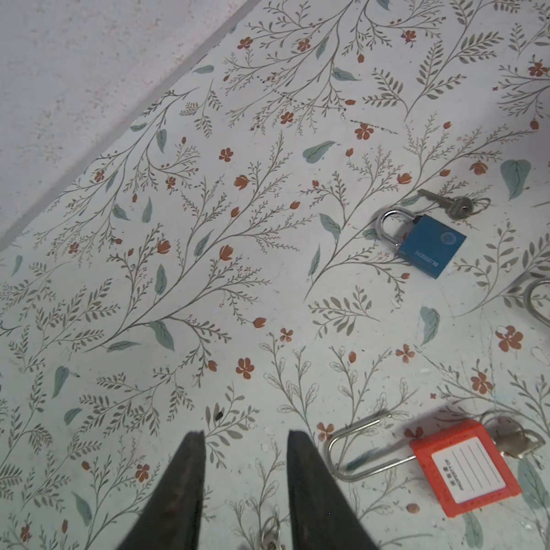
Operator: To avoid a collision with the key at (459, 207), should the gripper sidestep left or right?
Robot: left
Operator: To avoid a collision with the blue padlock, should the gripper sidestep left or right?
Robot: left
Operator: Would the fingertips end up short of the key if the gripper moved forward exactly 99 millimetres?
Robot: yes
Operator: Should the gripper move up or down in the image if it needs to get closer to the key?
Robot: up
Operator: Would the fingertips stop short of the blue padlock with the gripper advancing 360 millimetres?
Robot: no
